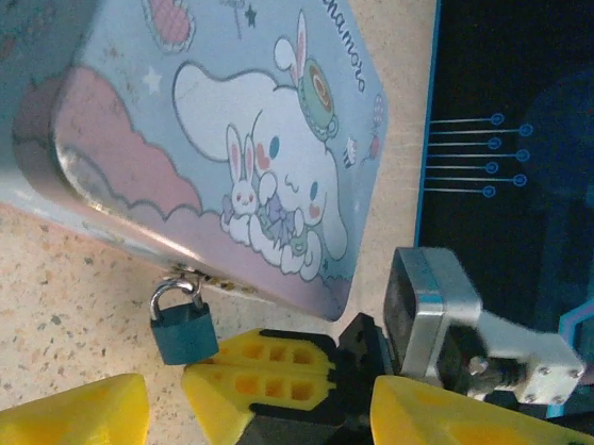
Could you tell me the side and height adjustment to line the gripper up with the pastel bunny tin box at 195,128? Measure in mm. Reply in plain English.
Just 17 mm to the left and 51 mm up.

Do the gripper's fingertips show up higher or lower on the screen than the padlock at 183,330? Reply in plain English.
The gripper's fingertips are lower in the image.

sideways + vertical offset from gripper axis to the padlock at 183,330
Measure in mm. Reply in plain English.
To center the padlock at 183,330 on the tool axis, the gripper moves 31 mm to the left and 34 mm down.

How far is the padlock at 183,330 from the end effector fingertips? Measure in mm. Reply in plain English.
I estimate 79 mm.

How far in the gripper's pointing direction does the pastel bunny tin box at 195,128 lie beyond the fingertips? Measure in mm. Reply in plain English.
43 mm or so.

